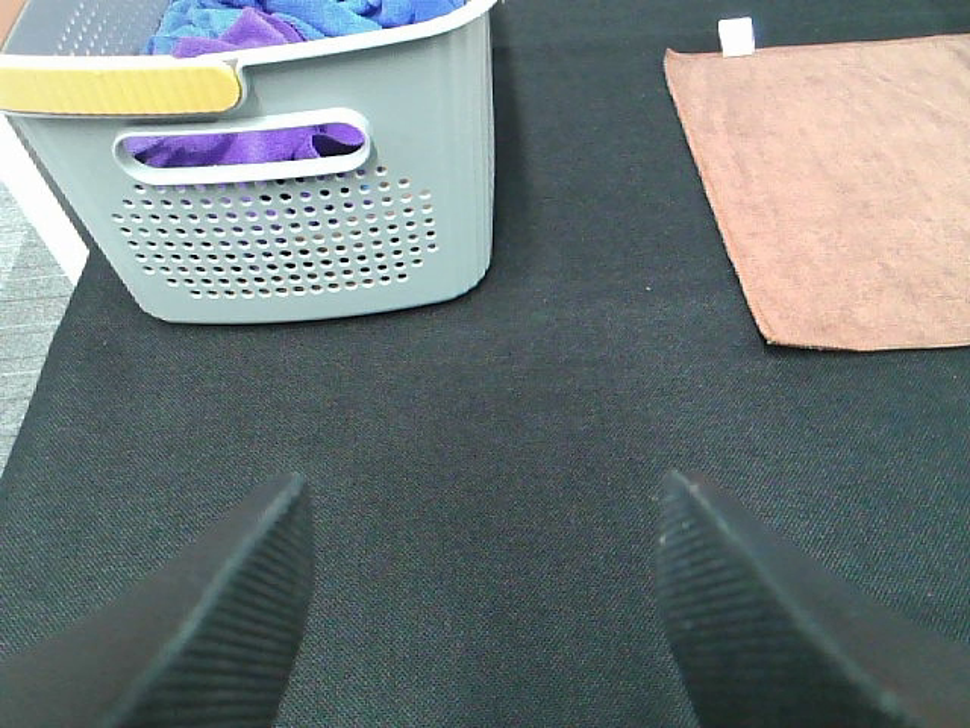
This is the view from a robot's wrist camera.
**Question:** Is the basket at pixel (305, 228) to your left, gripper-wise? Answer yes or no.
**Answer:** yes

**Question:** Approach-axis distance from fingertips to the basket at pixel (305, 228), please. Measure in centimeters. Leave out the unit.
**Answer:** 29.1

